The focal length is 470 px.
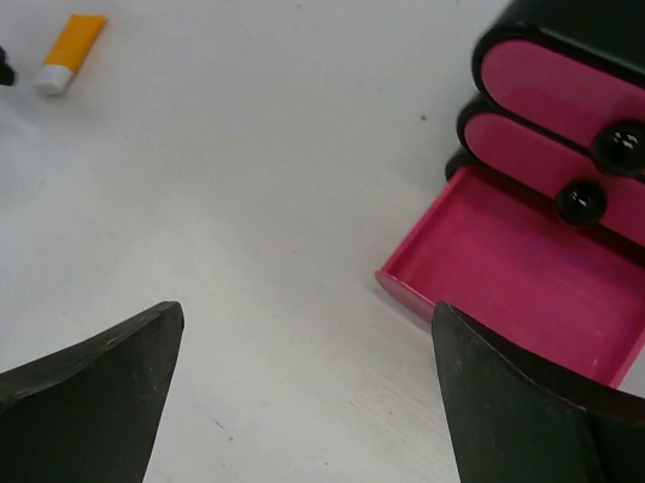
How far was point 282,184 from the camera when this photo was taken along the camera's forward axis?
0.436 meters

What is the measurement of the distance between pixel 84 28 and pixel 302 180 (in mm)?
330

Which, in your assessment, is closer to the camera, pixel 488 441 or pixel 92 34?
pixel 488 441

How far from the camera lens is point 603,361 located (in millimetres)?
327

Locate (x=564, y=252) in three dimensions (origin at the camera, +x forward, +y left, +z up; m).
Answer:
(0.367, -0.190, -0.009)

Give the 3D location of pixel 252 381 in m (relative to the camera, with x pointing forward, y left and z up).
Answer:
(0.360, 0.054, -0.108)

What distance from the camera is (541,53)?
24.9 centimetres

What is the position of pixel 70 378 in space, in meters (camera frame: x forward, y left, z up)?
(0.086, 0.047, -0.026)

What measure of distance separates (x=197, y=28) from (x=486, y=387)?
1.792 feet

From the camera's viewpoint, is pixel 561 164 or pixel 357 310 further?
pixel 357 310

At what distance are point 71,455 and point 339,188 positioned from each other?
359 mm

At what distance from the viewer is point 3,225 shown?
1.470 ft

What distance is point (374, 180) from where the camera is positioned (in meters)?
0.429

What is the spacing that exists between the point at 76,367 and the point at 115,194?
1.300ft

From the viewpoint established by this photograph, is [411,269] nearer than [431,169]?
Yes

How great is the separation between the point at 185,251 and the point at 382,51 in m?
0.287

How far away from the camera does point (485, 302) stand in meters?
0.361

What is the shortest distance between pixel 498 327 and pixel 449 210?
0.101 m

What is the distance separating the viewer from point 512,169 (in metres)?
0.331

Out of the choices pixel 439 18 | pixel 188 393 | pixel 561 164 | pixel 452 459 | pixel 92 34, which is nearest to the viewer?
pixel 561 164

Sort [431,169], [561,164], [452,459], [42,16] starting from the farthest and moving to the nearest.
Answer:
1. [42,16]
2. [431,169]
3. [452,459]
4. [561,164]

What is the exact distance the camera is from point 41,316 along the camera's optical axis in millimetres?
402

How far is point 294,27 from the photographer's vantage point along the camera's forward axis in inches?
20.67
